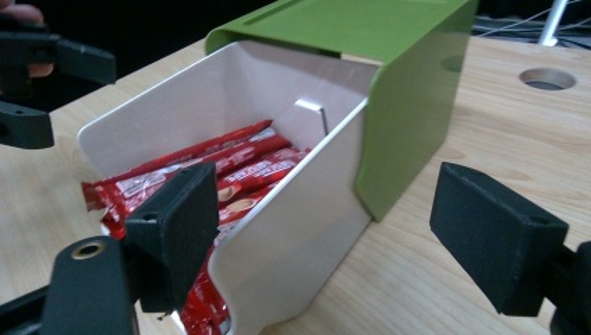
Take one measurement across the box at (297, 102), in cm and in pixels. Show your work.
Actual span ≈ 17.5 cm
Opposite edges: (232, 23), (387, 210)
Span in pixels = √((387 − 232)² + (210 − 23)²) = 243 px
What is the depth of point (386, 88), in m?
0.15
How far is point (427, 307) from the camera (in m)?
0.18
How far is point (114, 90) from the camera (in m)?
0.50
